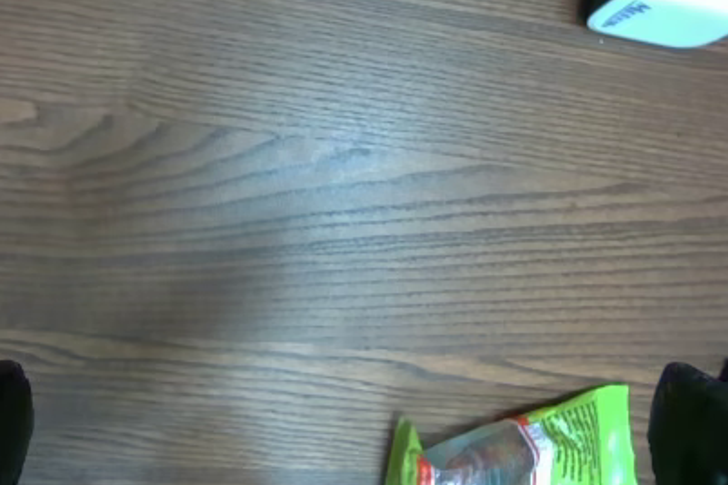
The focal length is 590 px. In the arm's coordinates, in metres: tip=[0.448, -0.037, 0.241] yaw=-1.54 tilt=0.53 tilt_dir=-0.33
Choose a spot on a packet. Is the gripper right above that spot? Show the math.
Packet: pixel (544, 460)
Where the gripper would land: (244, 261)
Error right in the image ≈ 0.177 m
Error up in the image ≈ -0.119 m
Image right, in the arm's axes = (cos(yaw), sin(yaw)) = (cos(-1.54), sin(-1.54)) = (0.031, -1.000)
Image up, in the arm's axes = (-sin(yaw), cos(yaw)) = (1.000, 0.031)
Move = error right * image right + error up * image up = 0.177 * (0.031, -1.000) + (-0.119) * (1.000, 0.031) = (-0.114, -0.181) m
Target = tip + move = (0.448, -0.037) + (-0.114, -0.181) = (0.334, -0.218) m
Distance to move = sqrt((-0.114)^2 + (-0.181)^2) = 0.214 m
Lined up (within 0.02 m)? 0.214 >= 0.02, so no
